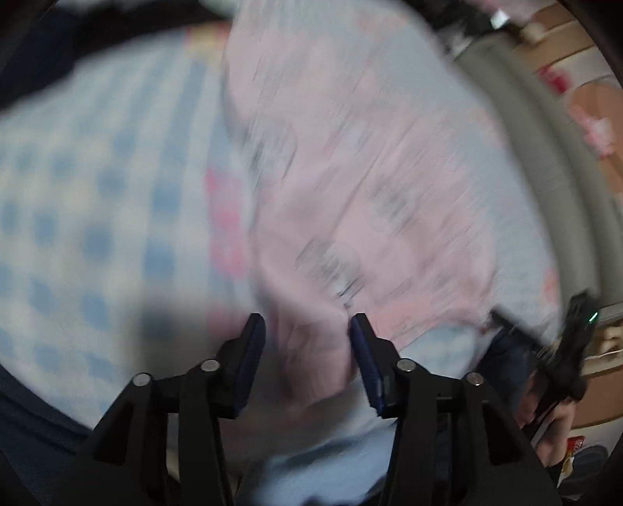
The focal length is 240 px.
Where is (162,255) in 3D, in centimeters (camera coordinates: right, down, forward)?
(-7.2, -0.1, 10.2)

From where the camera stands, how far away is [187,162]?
117 millimetres

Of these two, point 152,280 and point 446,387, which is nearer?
point 446,387

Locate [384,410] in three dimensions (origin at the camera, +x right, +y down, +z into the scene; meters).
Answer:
(0.025, 0.050, 0.064)

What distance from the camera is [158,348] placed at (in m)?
0.09

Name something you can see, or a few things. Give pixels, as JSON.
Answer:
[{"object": "blue checked bed", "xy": [97, 202]}]

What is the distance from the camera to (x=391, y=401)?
0.211ft

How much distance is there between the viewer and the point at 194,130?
4.86 inches

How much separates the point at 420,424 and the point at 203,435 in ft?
0.19

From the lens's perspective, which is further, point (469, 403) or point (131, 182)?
point (131, 182)

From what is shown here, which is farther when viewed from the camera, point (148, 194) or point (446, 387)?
point (148, 194)

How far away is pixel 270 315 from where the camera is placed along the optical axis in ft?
0.40

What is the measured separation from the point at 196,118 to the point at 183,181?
0.166 feet

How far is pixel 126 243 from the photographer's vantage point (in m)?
0.09

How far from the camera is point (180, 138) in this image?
0.380 feet

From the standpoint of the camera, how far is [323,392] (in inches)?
4.62

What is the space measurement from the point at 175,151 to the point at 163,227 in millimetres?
48

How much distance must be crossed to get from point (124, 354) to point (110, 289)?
3.1 centimetres
